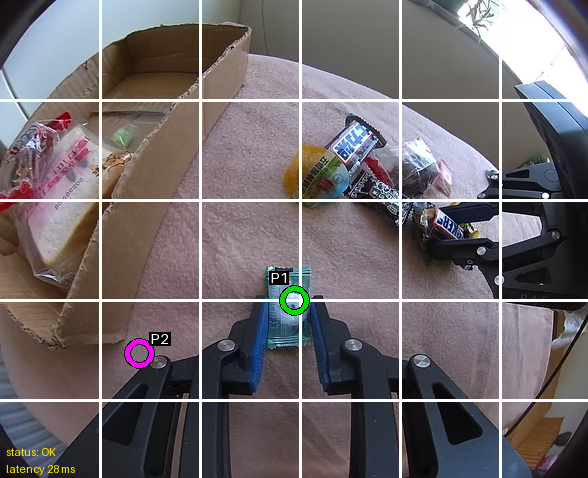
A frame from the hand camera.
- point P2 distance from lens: 9.7 cm
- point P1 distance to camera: 12.0 cm
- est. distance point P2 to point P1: 9.9 cm
